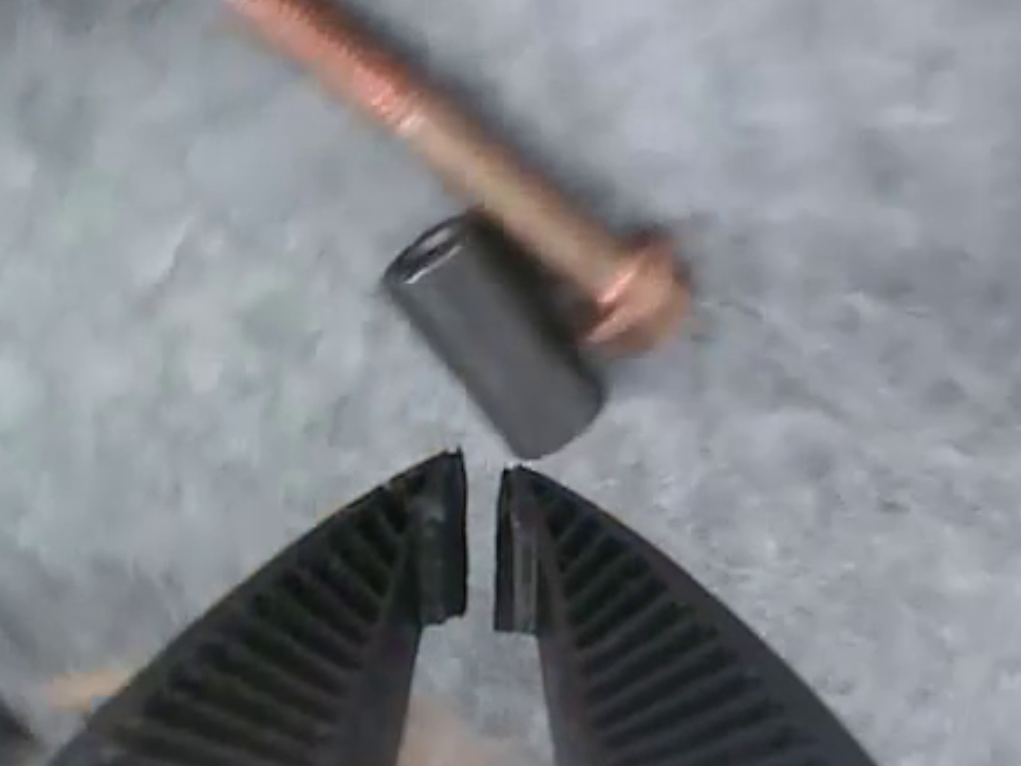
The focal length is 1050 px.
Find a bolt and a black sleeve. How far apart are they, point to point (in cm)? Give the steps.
Bolt: at (460, 158), depth ≈ 14.4 cm
Black sleeve: at (497, 359), depth ≈ 14.8 cm
Difference across the image ≈ 2.8 cm
Depth difference = 14.8 - 14.4 = 0.4 cm
Straight-line distance = √(difference across the image² + depth difference²) = √(2.8² + 0.4²) = 2.8 cm
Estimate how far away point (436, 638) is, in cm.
18.5
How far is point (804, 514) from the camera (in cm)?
17.4
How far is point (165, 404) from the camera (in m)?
0.167
